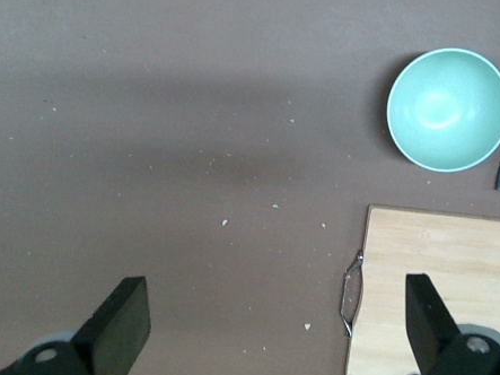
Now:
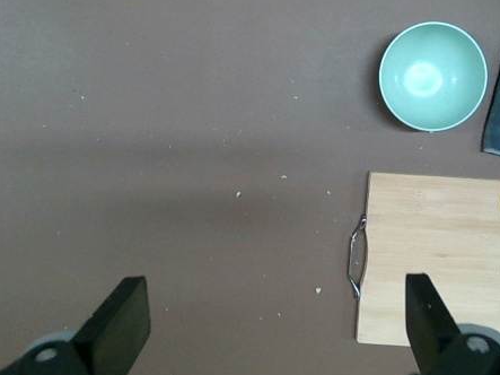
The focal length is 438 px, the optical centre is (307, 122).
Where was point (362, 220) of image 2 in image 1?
[359, 257]
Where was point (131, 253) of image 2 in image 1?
[107, 278]
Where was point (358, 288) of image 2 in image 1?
[350, 327]
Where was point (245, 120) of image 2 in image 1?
[235, 142]
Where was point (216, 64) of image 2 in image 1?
[204, 79]
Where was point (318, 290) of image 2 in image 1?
[307, 326]
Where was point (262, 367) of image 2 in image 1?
out of view
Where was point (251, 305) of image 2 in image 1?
[234, 338]
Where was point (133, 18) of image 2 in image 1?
[112, 22]
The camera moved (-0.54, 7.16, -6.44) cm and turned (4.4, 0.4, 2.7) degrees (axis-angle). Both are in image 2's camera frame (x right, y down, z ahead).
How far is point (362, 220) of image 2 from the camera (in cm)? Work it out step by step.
Match in image 1: (359, 257)
Lens distortion: small
Corrected for the turn = (359, 257) rotated by (-4.4, -0.4, -2.7) degrees = (365, 292)
Shift in y = 292 - 220 = 72 px
Pixels from centre = 292 - 122 = 170 px
Depth = (focal length * move down - pixels from centre * move ahead) / shift = (438 * 7.16 - 170 * (-6.44)) / 72 = (3136.08 - (-1094.8)) / 72 = 4230.88 / 72 = 58.8 cm
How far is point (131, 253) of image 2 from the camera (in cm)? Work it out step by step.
Match in image 1: (107, 278)
Lens distortion: small
Corrected for the turn = (107, 278) rotated by (-4.4, -0.4, -2.7) degrees = (105, 327)
Shift in y = 327 - 253 = 74 px
Pixels from centre = 327 - 122 = 205 px
Depth = (focal length * move down - pixels from centre * move ahead) / shift = (438 * 7.16 - 205 * (-6.44)) / 74 = (3136.08 - (-1320.2)) / 74 = 4456.28 / 74 = 60.2 cm
